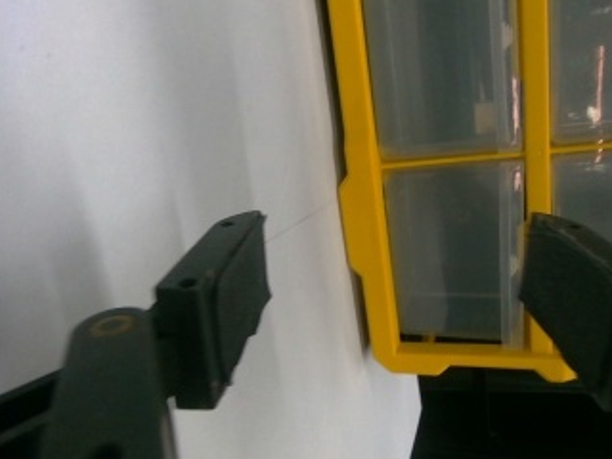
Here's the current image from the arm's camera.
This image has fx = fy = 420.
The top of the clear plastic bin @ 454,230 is 101 mm above the table.
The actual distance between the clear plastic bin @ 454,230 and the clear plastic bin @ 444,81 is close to 86 mm.
